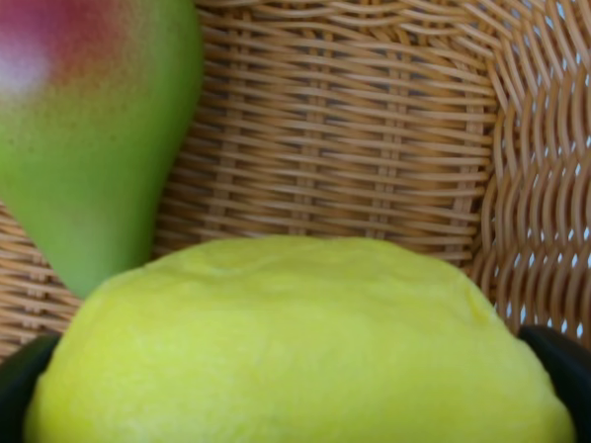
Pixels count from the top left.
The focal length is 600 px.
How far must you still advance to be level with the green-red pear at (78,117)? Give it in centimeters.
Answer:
3.6
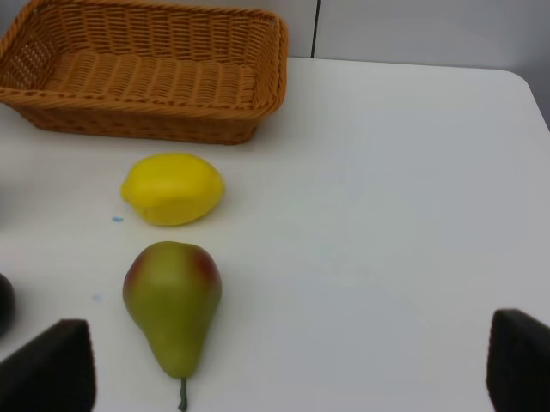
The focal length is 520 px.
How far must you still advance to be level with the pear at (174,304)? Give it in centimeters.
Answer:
21.5
